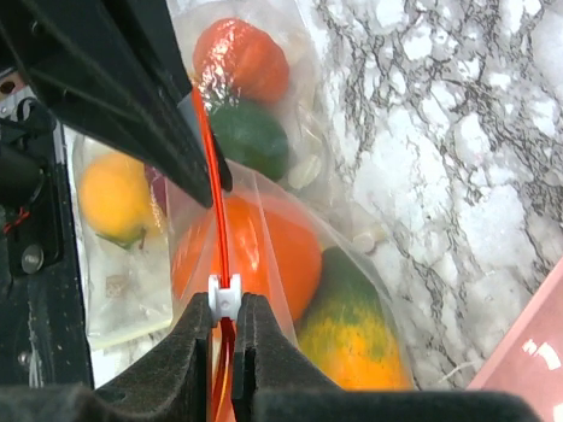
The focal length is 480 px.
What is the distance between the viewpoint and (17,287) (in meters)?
0.476

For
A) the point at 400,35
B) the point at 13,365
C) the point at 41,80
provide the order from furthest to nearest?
the point at 13,365, the point at 400,35, the point at 41,80

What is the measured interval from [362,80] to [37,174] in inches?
13.32

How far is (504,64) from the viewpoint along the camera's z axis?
36.1cm

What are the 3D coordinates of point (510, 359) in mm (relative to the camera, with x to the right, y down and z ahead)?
(146, 95, 305)

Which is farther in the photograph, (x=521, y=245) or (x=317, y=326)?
(x=521, y=245)

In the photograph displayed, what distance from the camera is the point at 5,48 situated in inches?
6.79

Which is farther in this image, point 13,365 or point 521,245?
point 13,365

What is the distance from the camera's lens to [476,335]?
317 millimetres

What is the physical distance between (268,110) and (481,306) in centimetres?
20.9

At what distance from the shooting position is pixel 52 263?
465 millimetres

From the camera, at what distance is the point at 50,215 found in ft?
1.568

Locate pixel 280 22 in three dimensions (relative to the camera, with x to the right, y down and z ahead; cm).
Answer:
(-0.2, -16.9, 43.9)

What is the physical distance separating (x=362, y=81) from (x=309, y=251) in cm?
20.2

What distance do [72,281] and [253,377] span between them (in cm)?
42.4

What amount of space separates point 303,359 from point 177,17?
473 millimetres

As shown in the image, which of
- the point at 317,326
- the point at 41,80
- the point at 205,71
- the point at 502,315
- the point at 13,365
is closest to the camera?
the point at 41,80

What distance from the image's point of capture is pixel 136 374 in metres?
0.081

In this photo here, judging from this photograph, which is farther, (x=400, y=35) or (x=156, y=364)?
(x=400, y=35)

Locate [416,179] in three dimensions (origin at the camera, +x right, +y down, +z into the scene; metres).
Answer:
(0.100, -0.023, 0.361)

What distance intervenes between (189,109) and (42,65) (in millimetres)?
56

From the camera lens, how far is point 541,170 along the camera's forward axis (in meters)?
0.332

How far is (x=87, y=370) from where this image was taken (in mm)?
417
